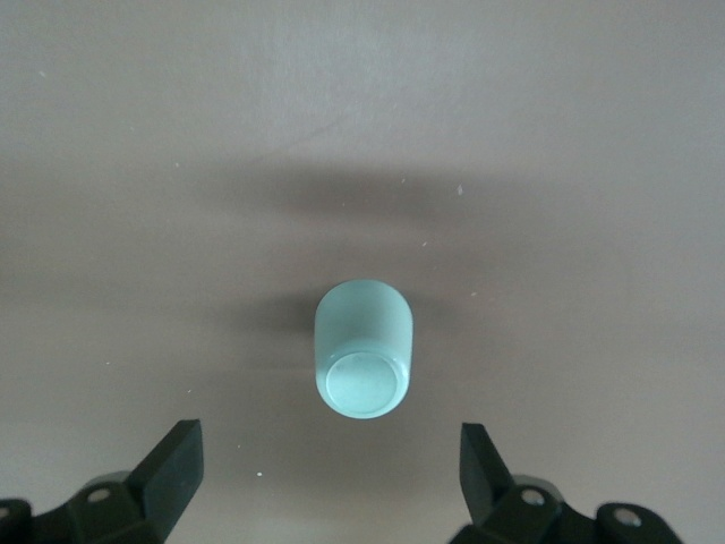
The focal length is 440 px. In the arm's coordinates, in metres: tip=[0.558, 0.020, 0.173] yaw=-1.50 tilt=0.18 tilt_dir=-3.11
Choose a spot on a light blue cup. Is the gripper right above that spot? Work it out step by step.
Light blue cup: pixel (364, 317)
Spot straight below the gripper: (348, 299)
Error right in the image ≈ 0.011 m
Error up in the image ≈ -0.005 m
Image right, in the arm's axes = (cos(yaw), sin(yaw)) = (cos(-1.50), sin(-1.50)) = (0.071, -0.997)
Image up, in the arm's axes = (-sin(yaw), cos(yaw)) = (0.997, 0.071)
Move = error right × image right + error up × image up = 0.011 × (0.071, -0.997) + (-0.005) × (0.997, 0.071) = (-0.004, -0.011) m
Target = tip + move = (0.558, 0.020) + (-0.004, -0.011) = (0.554, 0.009) m
Distance to move = √((-0.004)² + (-0.011)²) = 0.012 m
Lined up (within 0.02 m)? 0.012 < 0.02, so yes
